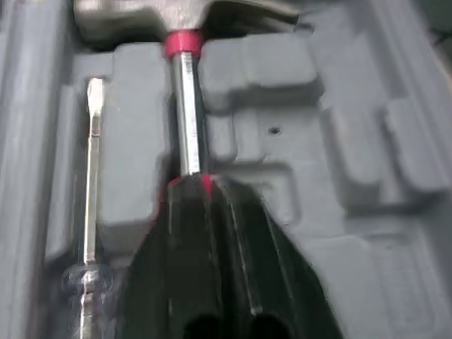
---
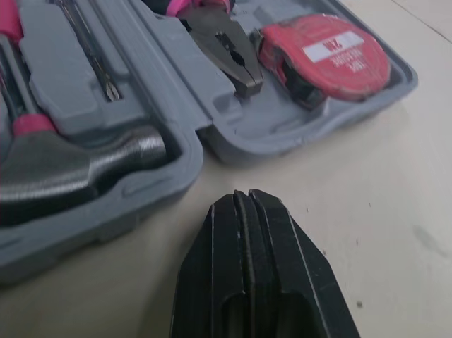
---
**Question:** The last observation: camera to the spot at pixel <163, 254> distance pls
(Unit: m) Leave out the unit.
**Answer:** 0.094

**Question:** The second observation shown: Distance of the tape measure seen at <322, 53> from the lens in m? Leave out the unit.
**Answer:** 0.132

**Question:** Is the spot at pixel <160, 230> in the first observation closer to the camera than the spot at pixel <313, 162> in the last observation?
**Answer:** Yes.

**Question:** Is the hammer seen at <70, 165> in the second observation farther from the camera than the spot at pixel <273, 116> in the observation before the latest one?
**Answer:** No.

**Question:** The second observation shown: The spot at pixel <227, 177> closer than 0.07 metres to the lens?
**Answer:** No.

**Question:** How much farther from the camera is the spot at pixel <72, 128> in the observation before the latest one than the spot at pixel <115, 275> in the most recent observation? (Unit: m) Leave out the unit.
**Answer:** 0.022

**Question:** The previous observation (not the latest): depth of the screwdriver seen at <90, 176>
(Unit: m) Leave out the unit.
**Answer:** 0.105

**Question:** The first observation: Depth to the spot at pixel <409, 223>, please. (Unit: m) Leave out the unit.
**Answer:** 0.108

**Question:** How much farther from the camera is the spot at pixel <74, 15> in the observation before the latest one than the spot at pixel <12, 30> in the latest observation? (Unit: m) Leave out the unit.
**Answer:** 0.023

